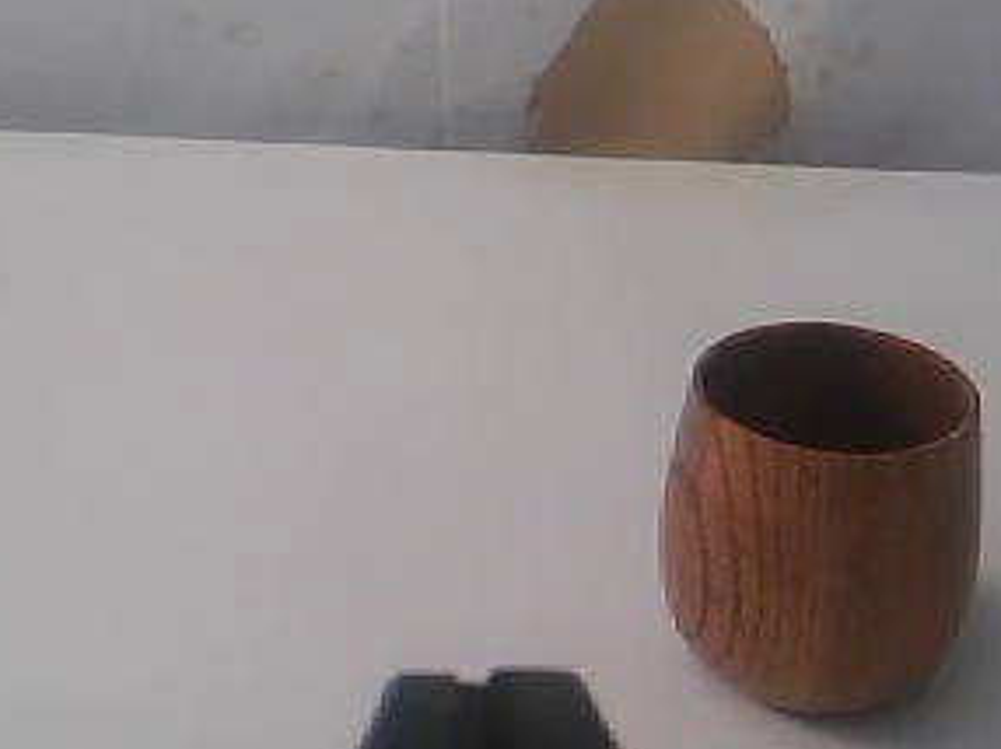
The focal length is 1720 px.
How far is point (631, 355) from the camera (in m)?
0.58
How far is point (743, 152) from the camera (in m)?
0.76
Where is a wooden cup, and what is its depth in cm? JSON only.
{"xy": [820, 509], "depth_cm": 38.1}
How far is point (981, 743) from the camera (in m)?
0.41
